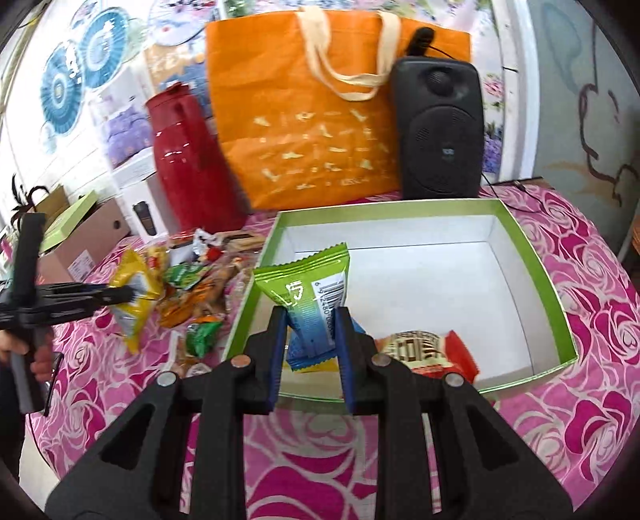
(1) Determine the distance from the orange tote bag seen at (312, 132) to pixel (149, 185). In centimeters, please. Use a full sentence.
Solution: The distance separating the orange tote bag seen at (312, 132) and pixel (149, 185) is roughly 33.5 centimeters.
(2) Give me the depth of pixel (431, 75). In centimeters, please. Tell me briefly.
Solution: Pixel (431, 75) sits 20.6 centimeters from the camera.
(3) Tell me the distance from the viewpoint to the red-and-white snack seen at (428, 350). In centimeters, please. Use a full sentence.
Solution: The depth of the red-and-white snack seen at (428, 350) is 15.2 centimeters.
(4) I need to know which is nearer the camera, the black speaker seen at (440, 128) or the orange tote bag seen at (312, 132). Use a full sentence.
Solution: From the camera's viewpoint, the closer of the black speaker seen at (440, 128) and the orange tote bag seen at (312, 132) is the black speaker.
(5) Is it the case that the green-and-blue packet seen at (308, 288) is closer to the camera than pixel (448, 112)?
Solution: yes
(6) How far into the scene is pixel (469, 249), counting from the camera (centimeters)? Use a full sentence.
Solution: Relative to the camera, pixel (469, 249) sits at a depth of 27.1 centimeters.
